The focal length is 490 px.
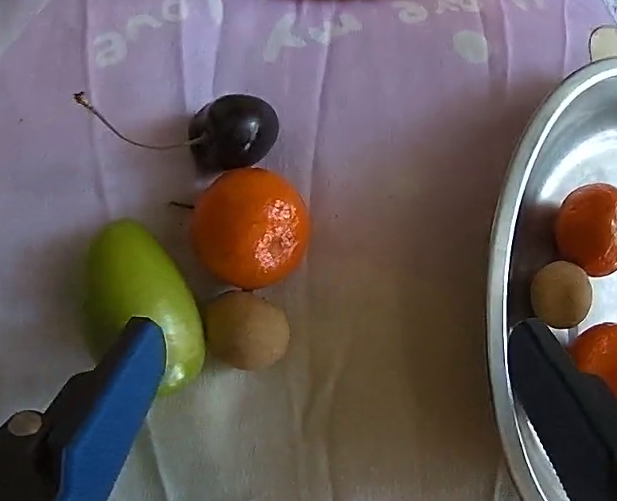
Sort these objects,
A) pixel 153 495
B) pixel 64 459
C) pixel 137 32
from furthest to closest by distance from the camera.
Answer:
pixel 137 32
pixel 153 495
pixel 64 459

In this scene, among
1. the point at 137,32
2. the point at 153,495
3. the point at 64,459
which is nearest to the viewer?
the point at 64,459

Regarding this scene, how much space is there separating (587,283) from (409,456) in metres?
0.09

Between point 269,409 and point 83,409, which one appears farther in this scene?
point 269,409

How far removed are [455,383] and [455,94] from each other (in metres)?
0.12

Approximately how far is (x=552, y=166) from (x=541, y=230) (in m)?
0.03

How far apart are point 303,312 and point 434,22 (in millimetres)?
139

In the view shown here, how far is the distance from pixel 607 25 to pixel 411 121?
15.2cm

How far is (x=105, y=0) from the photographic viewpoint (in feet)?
0.55

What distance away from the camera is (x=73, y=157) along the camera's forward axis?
15.7 centimetres

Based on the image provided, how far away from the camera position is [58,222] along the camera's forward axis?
15.3 cm

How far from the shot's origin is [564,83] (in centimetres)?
16.4

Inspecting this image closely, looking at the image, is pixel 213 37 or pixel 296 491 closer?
pixel 296 491

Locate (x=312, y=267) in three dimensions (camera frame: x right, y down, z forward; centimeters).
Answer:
(0.1, 0.6, 16.8)

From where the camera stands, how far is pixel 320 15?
0.614 feet

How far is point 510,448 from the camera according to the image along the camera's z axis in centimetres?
13.7

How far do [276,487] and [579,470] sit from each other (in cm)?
10.5

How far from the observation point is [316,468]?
0.15 m

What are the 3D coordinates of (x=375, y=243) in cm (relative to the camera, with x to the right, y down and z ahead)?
(2.4, -0.2, 17.3)

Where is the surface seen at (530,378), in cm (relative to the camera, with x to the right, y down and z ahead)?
(5.1, 3.1, 10.2)

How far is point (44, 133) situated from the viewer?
0.16m

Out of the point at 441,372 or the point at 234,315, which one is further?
the point at 441,372

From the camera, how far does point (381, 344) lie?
0.17 metres
